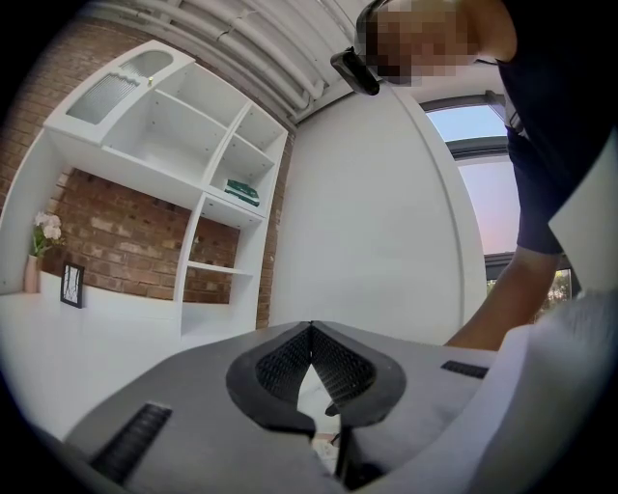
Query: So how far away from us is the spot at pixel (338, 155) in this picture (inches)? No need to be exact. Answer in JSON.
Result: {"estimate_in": 38}
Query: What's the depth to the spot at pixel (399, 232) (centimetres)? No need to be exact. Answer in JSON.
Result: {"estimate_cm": 61}
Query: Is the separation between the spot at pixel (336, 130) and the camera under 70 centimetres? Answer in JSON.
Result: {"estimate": false}
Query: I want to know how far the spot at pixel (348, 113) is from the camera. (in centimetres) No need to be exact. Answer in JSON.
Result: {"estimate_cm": 104}
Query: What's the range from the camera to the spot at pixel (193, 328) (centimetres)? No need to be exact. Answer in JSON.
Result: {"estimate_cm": 41}
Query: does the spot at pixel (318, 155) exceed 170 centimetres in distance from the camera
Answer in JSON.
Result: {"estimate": false}
